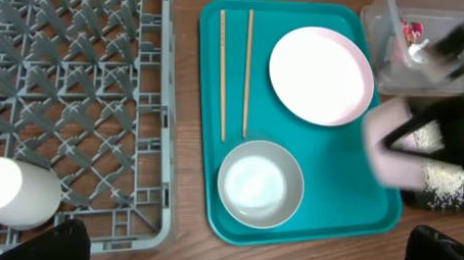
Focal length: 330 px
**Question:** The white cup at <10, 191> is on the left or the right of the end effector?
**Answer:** left

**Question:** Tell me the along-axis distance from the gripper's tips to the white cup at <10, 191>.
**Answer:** ~0.196 m

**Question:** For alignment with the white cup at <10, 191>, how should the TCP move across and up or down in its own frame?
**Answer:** left 0.241 m / down 0.138 m

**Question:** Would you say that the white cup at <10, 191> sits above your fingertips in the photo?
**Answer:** yes

